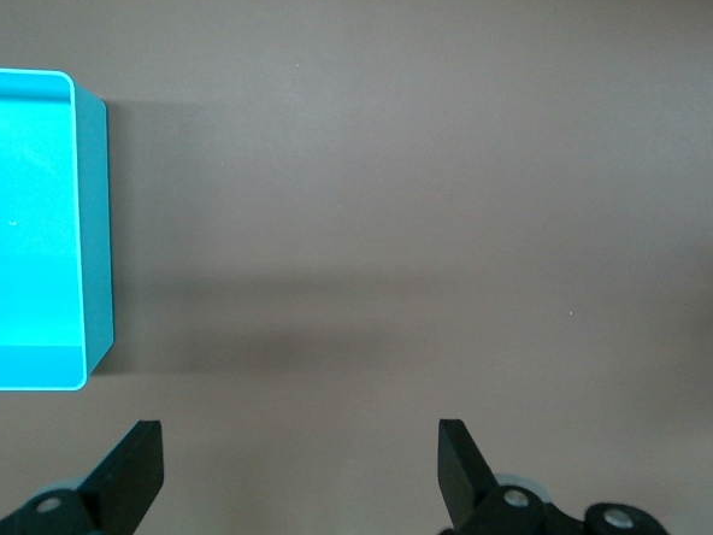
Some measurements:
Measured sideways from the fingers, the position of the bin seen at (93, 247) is 25.0 centimeters left.
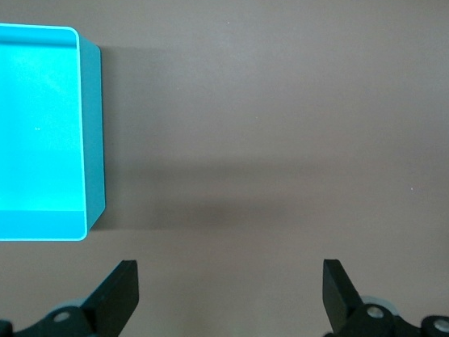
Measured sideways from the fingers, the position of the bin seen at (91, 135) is 25.0 centimeters left.
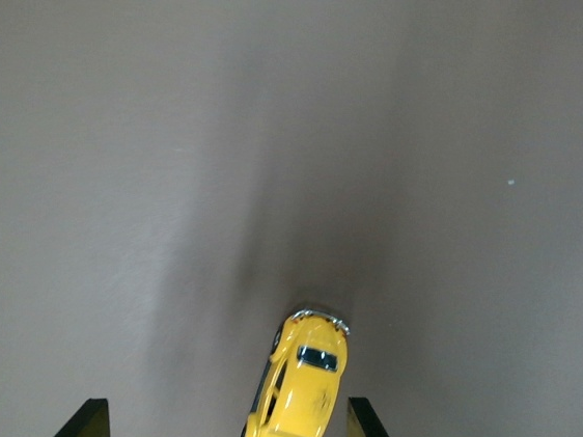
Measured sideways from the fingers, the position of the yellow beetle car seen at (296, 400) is 3.4 centimeters right.
